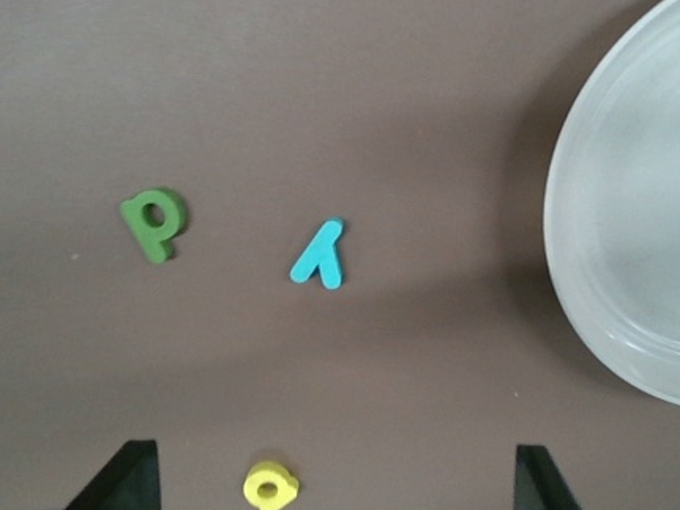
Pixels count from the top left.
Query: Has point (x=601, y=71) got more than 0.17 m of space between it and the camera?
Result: Yes.
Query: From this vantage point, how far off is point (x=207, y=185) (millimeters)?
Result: 286
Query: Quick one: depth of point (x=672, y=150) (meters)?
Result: 0.255
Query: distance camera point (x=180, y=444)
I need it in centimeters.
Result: 33.2
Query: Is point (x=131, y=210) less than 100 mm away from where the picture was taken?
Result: No.
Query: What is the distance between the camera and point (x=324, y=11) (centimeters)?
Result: 25.8
